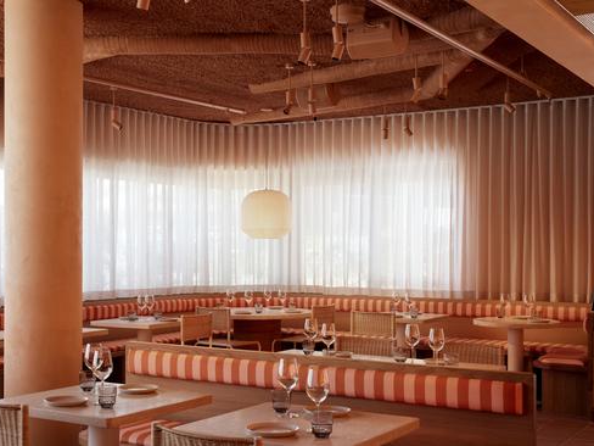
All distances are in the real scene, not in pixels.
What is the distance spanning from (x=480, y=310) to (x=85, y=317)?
15.7 feet

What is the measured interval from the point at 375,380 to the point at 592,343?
3870 millimetres

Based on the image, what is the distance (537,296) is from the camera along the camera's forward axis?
10.5 meters

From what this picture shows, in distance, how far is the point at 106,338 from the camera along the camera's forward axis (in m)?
10.5

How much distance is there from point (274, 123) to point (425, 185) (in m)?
2.52

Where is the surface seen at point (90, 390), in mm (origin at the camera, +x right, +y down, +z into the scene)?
(-1106, 898, 4582)

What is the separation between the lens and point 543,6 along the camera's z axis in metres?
4.48

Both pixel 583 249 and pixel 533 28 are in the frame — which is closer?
pixel 533 28

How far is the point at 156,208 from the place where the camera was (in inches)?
459

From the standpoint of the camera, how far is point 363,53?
6911mm

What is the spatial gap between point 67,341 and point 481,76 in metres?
5.16

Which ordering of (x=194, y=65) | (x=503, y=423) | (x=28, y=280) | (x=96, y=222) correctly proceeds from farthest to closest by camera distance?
(x=96, y=222) > (x=194, y=65) > (x=28, y=280) > (x=503, y=423)

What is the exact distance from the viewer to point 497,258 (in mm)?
10842

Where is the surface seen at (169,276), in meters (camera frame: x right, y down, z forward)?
(-1.74, 0.73, 11.76)

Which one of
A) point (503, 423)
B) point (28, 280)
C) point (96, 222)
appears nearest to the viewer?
point (503, 423)

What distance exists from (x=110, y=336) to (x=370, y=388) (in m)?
6.23

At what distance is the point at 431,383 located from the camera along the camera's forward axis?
15.9ft

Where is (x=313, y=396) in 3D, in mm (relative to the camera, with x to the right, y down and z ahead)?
(74, 781, 3887)

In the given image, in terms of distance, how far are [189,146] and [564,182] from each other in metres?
5.12

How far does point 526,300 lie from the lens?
34.3ft

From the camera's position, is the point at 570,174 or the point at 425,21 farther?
the point at 570,174

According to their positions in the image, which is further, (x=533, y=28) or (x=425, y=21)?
(x=425, y=21)

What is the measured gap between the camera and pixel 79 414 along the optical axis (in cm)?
406
